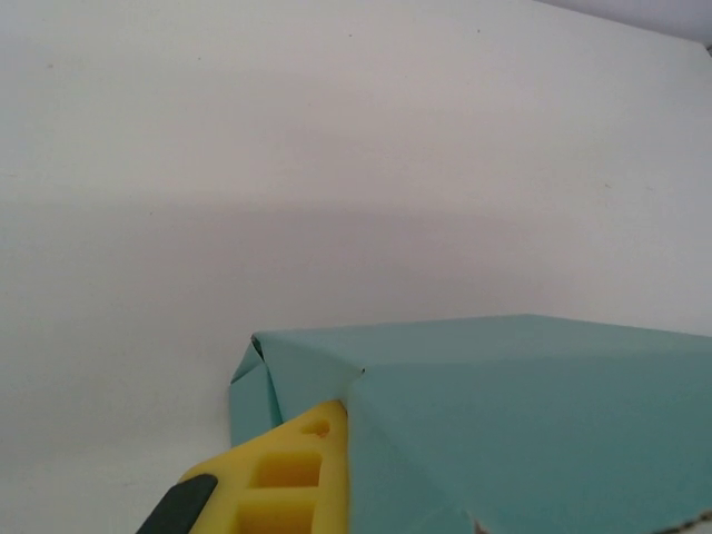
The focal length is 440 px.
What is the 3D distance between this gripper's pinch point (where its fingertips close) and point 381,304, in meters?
0.14

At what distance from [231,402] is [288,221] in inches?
3.78

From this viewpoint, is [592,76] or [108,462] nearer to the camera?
[108,462]

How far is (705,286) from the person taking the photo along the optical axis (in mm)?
337

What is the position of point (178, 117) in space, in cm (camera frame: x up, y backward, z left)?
(8.1, -23.5, 9.4)

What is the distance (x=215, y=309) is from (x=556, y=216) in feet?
0.80

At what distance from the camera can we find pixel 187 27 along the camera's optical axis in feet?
0.86

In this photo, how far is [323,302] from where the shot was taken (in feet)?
0.72

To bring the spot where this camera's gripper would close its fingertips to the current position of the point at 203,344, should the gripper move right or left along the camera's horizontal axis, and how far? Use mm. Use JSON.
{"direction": "left", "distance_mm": 67}

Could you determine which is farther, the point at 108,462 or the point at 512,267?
the point at 512,267

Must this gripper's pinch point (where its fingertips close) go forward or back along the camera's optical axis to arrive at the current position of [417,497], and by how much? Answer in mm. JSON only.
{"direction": "back", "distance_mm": 34}

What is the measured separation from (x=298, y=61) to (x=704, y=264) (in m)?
0.35

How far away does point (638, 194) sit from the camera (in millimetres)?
357

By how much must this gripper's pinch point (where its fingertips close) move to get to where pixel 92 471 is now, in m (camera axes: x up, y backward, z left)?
(-0.041, -0.066, 0.098)

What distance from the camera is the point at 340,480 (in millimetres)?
63

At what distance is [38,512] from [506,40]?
445 millimetres

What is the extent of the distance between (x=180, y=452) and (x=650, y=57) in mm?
587

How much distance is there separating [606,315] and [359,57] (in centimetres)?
24.4

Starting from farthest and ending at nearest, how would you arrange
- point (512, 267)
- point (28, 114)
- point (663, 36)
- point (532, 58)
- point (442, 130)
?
point (663, 36) > point (532, 58) > point (442, 130) > point (512, 267) > point (28, 114)

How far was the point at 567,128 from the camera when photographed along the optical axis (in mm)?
361

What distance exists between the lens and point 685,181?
1.289 ft

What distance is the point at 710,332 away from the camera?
31.5 cm

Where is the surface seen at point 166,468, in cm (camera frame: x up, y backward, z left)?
(-7.8, -16.8, 7.2)

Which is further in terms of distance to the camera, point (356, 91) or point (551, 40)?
point (551, 40)

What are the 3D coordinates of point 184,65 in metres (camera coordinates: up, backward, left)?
(0.117, -0.251, 0.097)

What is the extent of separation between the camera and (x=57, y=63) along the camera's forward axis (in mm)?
223

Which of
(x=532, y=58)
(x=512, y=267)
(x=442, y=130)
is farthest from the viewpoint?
(x=532, y=58)
